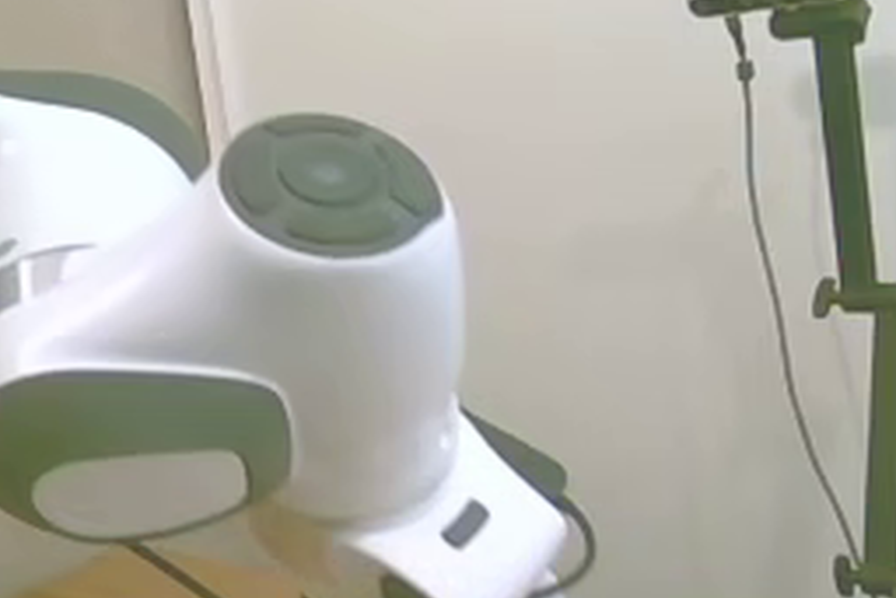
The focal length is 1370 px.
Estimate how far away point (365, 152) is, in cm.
43.3
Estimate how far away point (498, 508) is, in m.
0.521
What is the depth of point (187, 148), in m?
0.520
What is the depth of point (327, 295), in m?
0.414
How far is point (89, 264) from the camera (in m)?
0.438
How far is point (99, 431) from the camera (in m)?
0.423
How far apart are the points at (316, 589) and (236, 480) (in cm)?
16.9
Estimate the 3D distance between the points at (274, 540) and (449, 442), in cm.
8.2
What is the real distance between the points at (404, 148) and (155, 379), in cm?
10.9
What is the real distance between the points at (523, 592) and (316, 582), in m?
0.119
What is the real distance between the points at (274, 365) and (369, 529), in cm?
9.9
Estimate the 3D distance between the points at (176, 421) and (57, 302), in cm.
5.4
